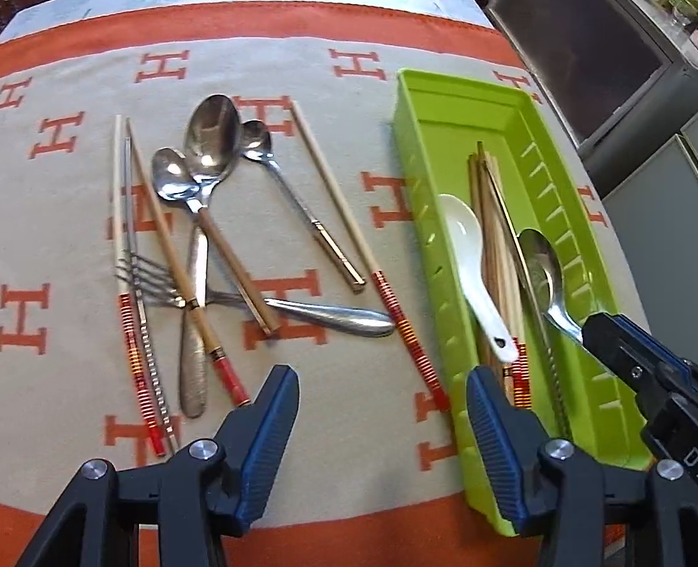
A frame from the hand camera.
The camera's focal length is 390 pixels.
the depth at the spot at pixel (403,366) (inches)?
I'd say 8.6 inches.
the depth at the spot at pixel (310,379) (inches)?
I'd say 8.2 inches.
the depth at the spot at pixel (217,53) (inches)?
I'd say 11.4 inches.
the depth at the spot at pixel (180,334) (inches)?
I'd say 8.0 inches.
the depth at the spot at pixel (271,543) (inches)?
I'd say 6.7 inches.
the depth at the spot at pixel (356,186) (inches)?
I'd say 10.2 inches.
